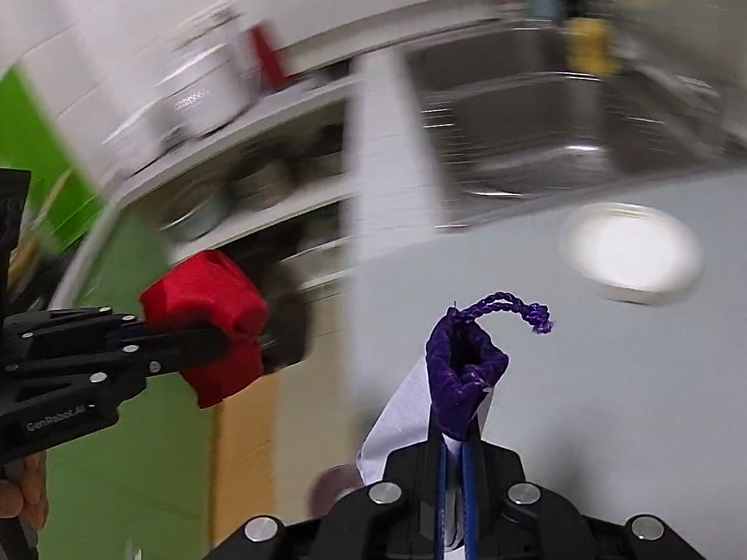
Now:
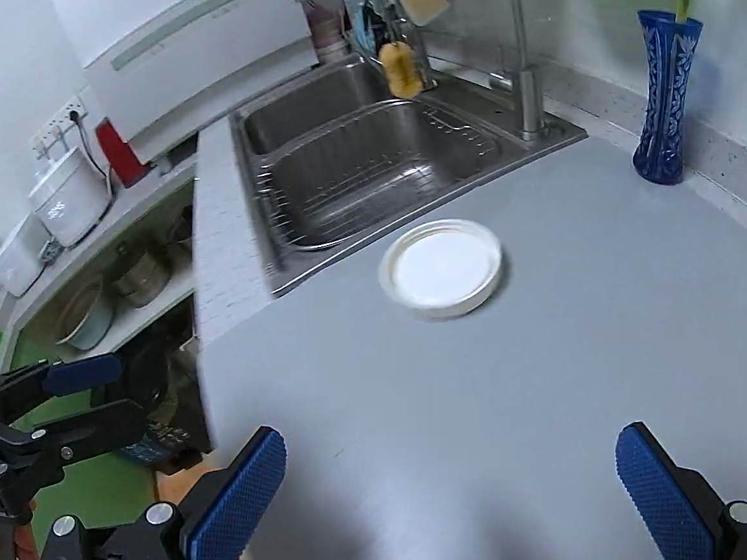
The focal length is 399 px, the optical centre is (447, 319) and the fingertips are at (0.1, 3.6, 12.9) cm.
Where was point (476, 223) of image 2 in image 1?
[672, 217]
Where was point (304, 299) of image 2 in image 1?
[476, 242]
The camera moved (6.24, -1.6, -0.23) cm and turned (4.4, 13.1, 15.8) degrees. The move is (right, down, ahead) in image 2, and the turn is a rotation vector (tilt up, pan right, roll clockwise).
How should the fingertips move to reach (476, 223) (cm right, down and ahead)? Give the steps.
Same point in image 1: (672, 217)
Lens distortion: too large to triangulate
Estimated depth ≈ 33.4 cm
Right of the camera ≈ 2.5 cm
Down from the camera ≈ -8.2 cm
From the fingertips = (right, down, depth) - fingertips = (2.5, -8.2, 33.4) - (0.1, 3.6, 12.9) = (2.4, -11.8, 20.5) cm
If I closed now, would that point be between the fingertips? no
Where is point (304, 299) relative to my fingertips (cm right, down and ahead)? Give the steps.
Same point in image 1: (476, 242)
Lens distortion: too large to triangulate
Estimated depth ≈ 34.7 cm
Right of the camera ≈ -13.0 cm
Down from the camera ≈ -1.8 cm
From the fingertips = (right, down, depth) - fingertips = (-13.0, -1.8, 34.7) - (0.1, 3.6, 12.9) = (-13.1, -5.4, 21.8) cm
If I closed now, would that point be between the fingertips? no
